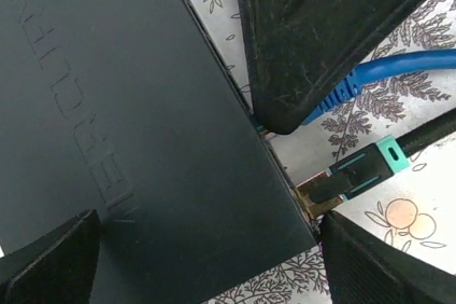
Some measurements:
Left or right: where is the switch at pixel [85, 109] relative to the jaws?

Left.

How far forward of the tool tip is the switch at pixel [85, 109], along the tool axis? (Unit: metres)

0.030 metres more.

